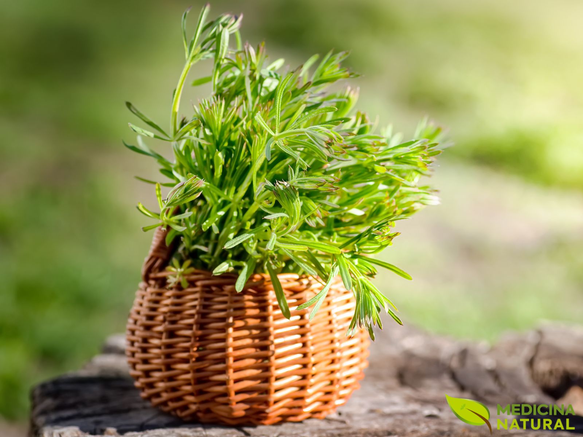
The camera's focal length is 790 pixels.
Q: How far would I have to move to get from the basket handle at (157, 255) to point (304, 338) in a straight line, in inches?
A: roughly 3.8 in
Q: Tell me the distance between the camera and the basket handle at (157, 255). In inches, please.
A: roughly 17.8 in
Q: What's the length of the vector from the wicker basket at (240, 346) to the narrow green leaf at (279, 99), in inches?
A: roughly 5.4 in
Q: Looking at this photo, is point (155, 317) farther from the camera than the narrow green leaf at (279, 99)? Return a boolean.
A: true
Q: distance from camera to the wicker basket at (240, 346), in inches?
A: roughly 17.0 in
Q: Tell me how far into the scene point (262, 294) sits, measured from the camera. In inches, please.
A: roughly 17.2 in
Q: How far back from the lens is point (233, 63), in inches?
A: roughly 17.4 in
Q: Please verify whether the lens is less than 30 in from point (304, 338). Return a boolean.
A: true
